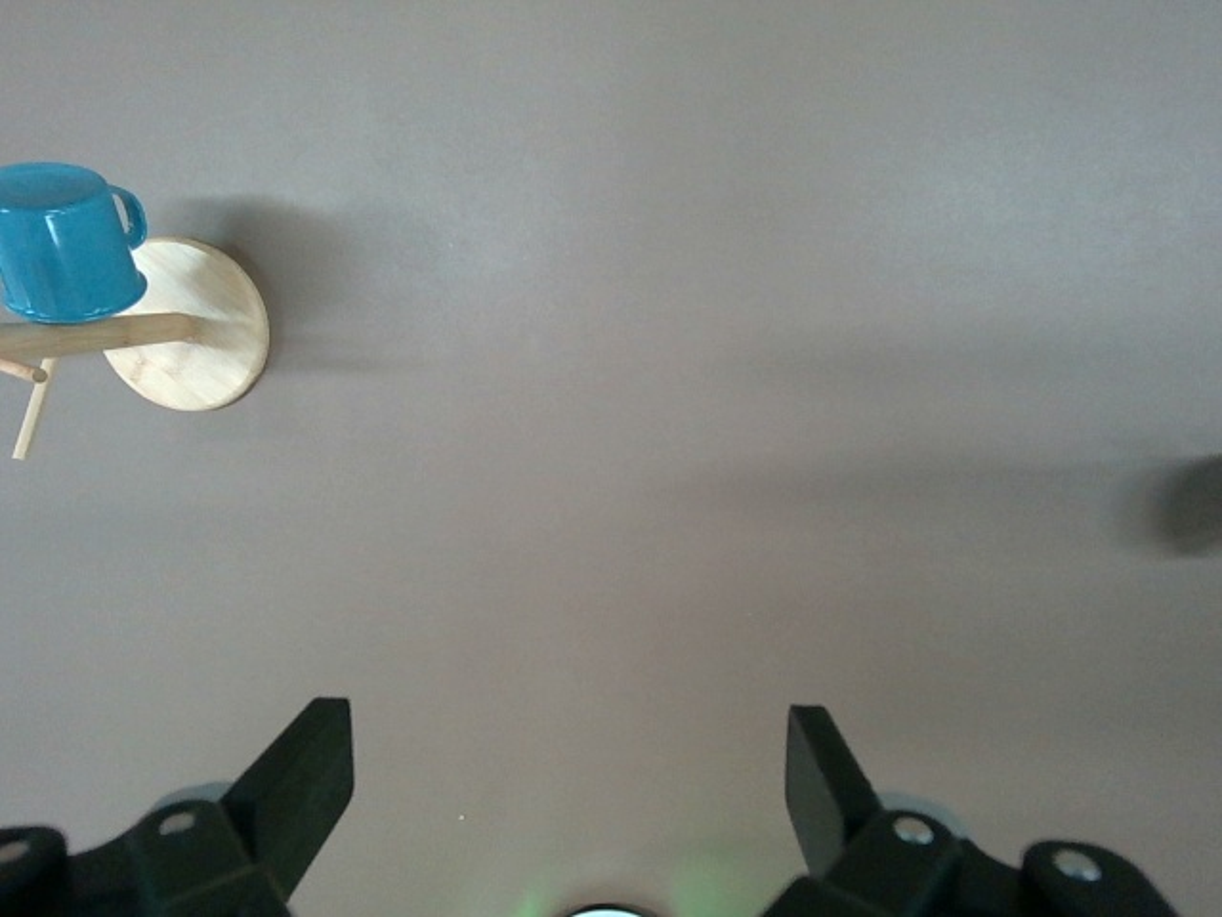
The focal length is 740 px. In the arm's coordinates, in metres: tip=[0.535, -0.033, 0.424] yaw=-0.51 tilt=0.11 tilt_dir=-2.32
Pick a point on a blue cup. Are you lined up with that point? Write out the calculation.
Blue cup: at (69, 272)
Spot straight below the gripper: (618, 437)
Gap right in the picture ≈ -0.309 m
Gap up in the picture ≈ 0.126 m
Picture right, in the arm's axes = (cos(yaw), sin(yaw)) = (cos(-0.51), sin(-0.51)) = (0.873, -0.488)
Picture up, in the arm's axes = (-sin(yaw), cos(yaw)) = (0.488, 0.873)
Move = gap right * picture right + gap up * picture up = -0.309 * (0.873, -0.488) + 0.126 * (0.488, 0.873) = (-0.208, 0.261) m
Target = tip + move = (0.535, -0.033) + (-0.208, 0.261) = (0.327, 0.228) m
Distance to move = sqrt((-0.208)^2 + 0.261^2) = 0.334 m
Lined up (within 0.02 m)? 0.334 >= 0.02, so no
